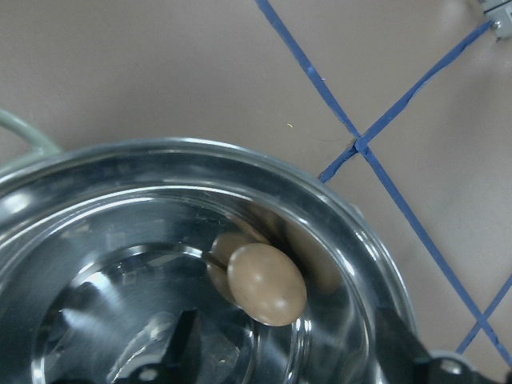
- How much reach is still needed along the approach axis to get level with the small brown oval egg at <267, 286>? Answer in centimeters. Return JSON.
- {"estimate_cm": 5.9}
